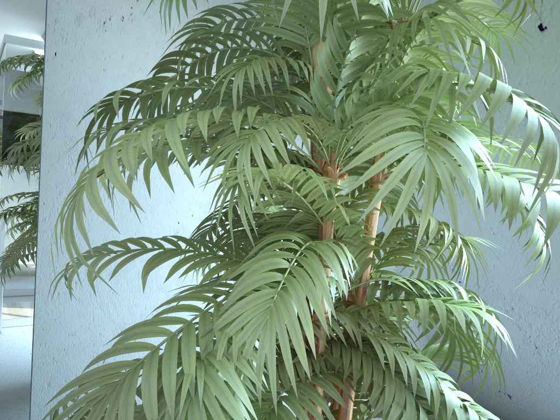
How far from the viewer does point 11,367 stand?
160 centimetres

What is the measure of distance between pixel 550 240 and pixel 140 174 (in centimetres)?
145

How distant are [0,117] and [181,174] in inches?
24.3

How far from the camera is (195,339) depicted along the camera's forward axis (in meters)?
0.61

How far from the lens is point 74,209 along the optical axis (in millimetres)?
527

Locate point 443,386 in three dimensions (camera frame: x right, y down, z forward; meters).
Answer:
(0.25, 0.27, 0.74)

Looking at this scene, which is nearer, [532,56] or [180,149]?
[180,149]

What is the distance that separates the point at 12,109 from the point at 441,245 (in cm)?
136

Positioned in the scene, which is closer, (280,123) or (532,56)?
(280,123)

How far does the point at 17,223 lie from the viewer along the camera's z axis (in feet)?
5.18

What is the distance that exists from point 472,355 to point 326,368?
1870mm

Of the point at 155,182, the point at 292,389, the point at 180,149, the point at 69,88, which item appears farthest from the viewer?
the point at 155,182

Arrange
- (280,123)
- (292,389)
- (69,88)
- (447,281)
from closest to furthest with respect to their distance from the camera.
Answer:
(280,123) < (292,389) < (69,88) < (447,281)

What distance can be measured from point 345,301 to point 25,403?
1284mm

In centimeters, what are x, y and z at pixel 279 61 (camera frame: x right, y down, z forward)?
(0, -24, 78)

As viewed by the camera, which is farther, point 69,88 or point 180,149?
point 69,88

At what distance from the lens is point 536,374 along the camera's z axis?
216 centimetres

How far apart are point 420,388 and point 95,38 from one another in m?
1.50

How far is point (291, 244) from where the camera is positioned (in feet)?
2.30

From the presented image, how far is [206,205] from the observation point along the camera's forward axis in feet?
6.29

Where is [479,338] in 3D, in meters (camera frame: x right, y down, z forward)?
(0.95, 0.61, 2.31)

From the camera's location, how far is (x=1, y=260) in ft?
5.12

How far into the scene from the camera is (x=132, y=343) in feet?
2.00
